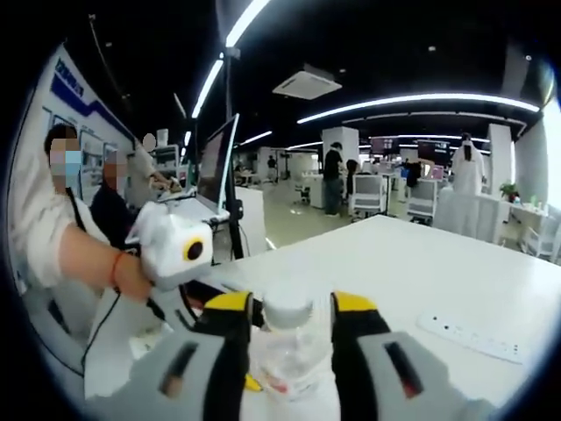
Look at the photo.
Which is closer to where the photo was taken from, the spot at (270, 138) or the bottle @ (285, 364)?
The bottle @ (285, 364).
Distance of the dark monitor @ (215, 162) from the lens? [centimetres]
47.9 centimetres.
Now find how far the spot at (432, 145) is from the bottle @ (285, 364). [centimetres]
334.6 centimetres.
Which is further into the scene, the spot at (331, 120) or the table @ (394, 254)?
The spot at (331, 120).
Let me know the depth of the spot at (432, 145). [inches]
84.9 inches.
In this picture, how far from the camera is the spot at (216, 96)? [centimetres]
300.9 centimetres.
